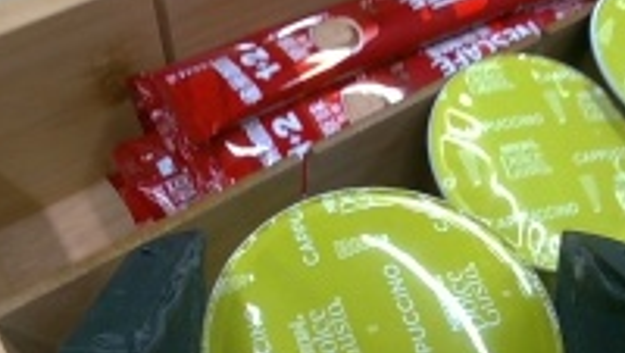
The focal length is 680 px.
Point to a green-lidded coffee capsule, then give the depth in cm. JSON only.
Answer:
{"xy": [379, 320], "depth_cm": 8.3}

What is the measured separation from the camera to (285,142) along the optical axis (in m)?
0.177

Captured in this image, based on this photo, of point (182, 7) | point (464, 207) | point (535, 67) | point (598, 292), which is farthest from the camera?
point (182, 7)

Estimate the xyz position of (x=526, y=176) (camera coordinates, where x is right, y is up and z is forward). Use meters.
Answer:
(0.046, 0.000, 0.145)

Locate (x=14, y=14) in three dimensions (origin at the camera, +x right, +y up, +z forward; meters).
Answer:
(-0.071, 0.038, 0.166)

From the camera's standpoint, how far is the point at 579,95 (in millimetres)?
160

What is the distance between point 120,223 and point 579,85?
13.7 cm

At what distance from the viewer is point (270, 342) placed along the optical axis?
3.30 inches

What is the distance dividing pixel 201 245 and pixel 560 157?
0.091 metres

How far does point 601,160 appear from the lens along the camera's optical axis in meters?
0.152

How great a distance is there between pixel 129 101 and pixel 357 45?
68mm

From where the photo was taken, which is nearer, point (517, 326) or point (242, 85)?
point (517, 326)

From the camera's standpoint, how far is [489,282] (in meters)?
0.086

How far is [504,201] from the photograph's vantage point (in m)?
0.142

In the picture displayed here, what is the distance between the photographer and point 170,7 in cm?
18.5

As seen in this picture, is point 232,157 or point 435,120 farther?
point 232,157

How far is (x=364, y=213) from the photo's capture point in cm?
9.2

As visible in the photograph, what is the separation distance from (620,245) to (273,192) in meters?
0.074
